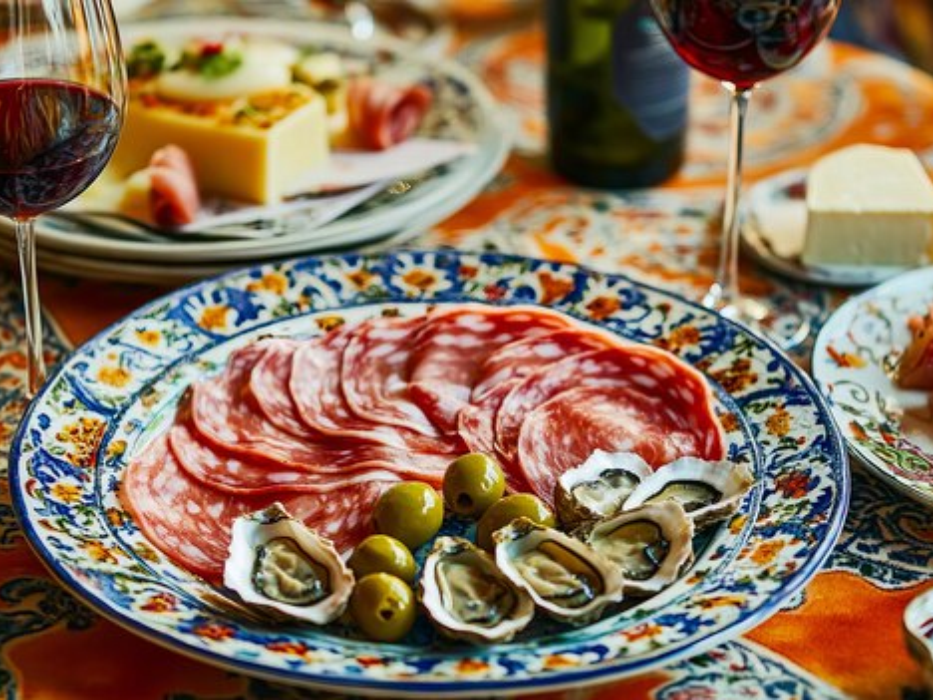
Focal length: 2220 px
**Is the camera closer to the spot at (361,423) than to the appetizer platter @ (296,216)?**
yes

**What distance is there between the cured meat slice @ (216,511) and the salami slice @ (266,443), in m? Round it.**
approximately 0.05 m

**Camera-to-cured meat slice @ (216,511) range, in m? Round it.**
approximately 0.83 m

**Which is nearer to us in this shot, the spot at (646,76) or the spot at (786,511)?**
the spot at (786,511)

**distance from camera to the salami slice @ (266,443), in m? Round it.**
approximately 0.87 m

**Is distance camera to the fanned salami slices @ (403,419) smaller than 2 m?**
yes

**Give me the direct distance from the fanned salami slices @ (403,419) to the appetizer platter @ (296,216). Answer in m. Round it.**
approximately 0.20 m

